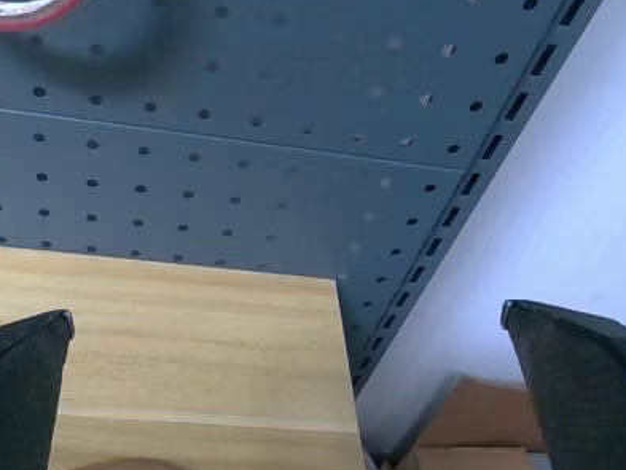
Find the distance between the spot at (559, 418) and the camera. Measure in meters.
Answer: The spot at (559, 418) sits about 0.094 meters away.
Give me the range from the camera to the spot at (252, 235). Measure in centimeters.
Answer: The spot at (252, 235) sits about 34.8 centimeters away.
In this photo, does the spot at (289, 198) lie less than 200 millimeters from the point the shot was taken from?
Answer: Nope
